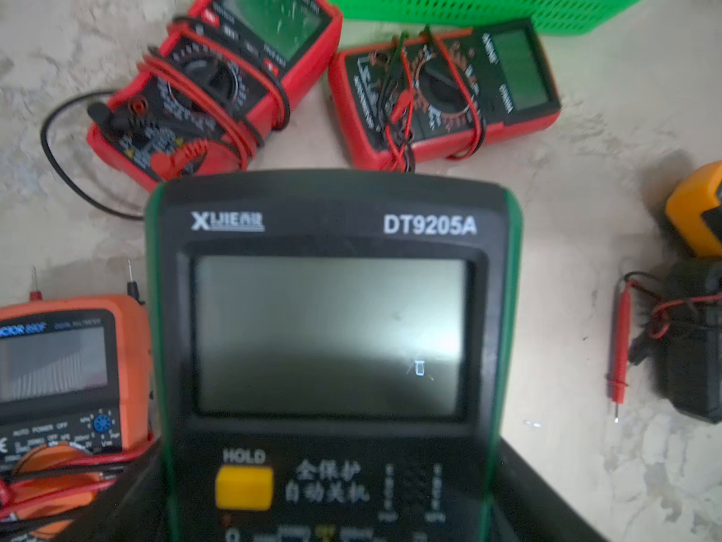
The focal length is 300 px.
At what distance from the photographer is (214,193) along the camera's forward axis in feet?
0.187

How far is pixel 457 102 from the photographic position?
0.750ft

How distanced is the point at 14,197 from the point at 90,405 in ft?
0.487

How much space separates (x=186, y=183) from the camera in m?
0.058

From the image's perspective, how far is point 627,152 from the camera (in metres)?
0.314

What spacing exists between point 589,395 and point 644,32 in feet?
1.127

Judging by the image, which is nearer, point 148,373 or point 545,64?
point 148,373

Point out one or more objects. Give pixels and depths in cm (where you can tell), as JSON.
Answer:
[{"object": "floor", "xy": [567, 469], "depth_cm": 26.8}, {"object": "orange meter", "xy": [46, 366], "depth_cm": 14.6}, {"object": "green multimeter", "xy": [327, 329]}]

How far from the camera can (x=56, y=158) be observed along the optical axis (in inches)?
7.39

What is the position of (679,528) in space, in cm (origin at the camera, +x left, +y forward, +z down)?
(-26.4, 29.0, 20.1)

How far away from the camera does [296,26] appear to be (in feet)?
0.621

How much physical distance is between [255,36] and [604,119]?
0.324m

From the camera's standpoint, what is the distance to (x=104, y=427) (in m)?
0.151

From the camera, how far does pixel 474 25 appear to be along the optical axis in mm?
266

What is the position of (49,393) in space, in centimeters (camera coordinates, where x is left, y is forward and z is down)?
(16.5, 14.5, 6.1)

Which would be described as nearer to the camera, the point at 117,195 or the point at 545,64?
the point at 117,195

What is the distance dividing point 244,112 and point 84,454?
7.82 inches

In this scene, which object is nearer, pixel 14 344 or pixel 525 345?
pixel 14 344
